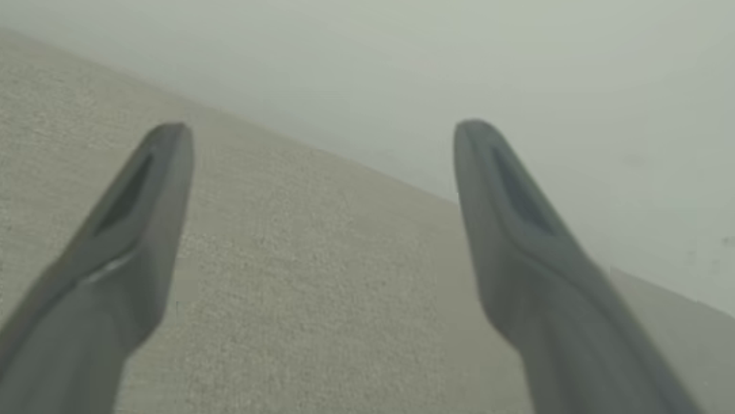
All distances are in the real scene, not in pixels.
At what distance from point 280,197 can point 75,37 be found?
306mm

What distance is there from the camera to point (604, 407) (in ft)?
0.22

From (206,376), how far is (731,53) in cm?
66.4

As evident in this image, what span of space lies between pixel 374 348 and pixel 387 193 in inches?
6.56

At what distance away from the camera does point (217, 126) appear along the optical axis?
1.488 feet

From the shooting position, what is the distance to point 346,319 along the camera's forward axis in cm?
36.5

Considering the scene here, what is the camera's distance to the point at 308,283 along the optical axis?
0.37 meters

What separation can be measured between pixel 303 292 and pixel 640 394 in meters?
0.30

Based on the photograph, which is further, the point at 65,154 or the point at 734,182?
the point at 734,182

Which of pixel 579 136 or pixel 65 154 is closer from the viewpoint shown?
pixel 65 154

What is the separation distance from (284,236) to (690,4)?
51.9cm

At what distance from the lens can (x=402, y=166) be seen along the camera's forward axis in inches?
28.64

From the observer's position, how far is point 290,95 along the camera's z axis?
655mm

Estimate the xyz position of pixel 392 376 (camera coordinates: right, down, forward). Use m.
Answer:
(0.012, 0.083, 0.351)

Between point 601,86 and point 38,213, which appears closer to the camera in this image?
point 38,213

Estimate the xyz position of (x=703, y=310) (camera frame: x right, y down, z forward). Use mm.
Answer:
(325, 98, 676)

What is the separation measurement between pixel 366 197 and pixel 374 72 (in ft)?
0.70

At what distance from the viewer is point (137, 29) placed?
0.59 m

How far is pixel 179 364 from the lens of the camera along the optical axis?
288 mm

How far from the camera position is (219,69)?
62.6 cm

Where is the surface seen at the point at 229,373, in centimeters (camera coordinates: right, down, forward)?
(-6.0, 7.1, 29.8)
